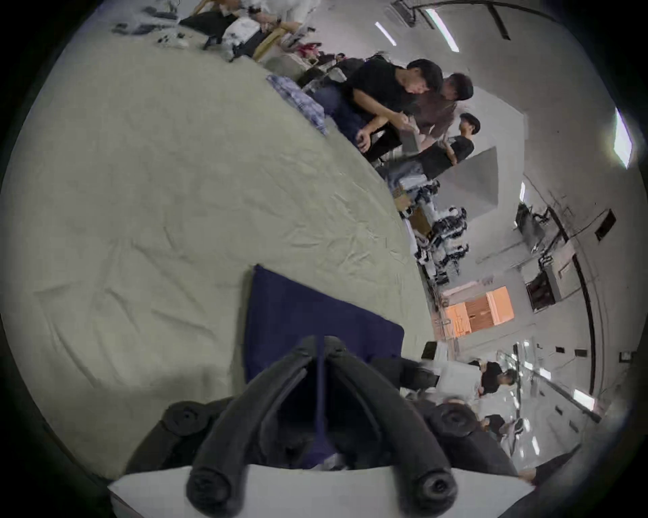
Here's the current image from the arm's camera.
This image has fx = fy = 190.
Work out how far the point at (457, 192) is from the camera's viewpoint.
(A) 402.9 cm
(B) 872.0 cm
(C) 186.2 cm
(A) 402.9 cm
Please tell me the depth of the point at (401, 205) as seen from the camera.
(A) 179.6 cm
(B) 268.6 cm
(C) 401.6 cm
(B) 268.6 cm
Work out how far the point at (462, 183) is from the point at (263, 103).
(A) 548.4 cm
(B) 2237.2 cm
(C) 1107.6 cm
(A) 548.4 cm
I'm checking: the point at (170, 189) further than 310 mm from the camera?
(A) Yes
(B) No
(B) No
